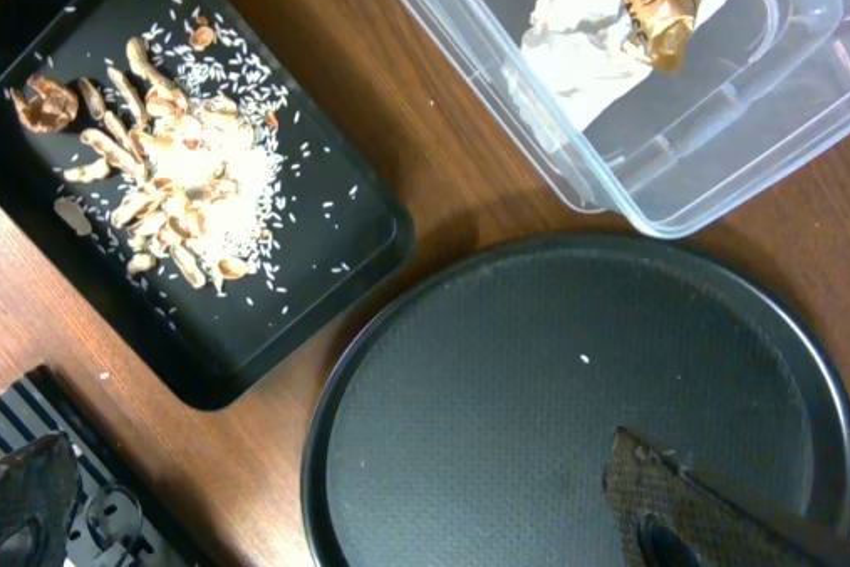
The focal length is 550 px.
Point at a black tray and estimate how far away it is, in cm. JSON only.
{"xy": [61, 19], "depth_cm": 34.6}
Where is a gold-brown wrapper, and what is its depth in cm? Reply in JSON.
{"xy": [659, 12], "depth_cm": 28.5}
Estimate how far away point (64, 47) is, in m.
0.349
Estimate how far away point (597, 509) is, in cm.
38.3
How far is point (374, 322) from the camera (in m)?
0.354
